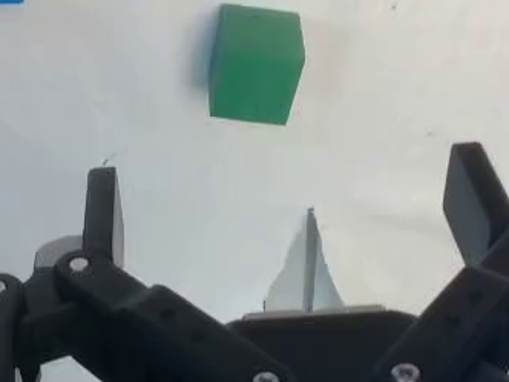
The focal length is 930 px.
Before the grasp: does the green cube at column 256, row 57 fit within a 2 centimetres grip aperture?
No

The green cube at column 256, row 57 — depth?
0.54 metres from the camera.

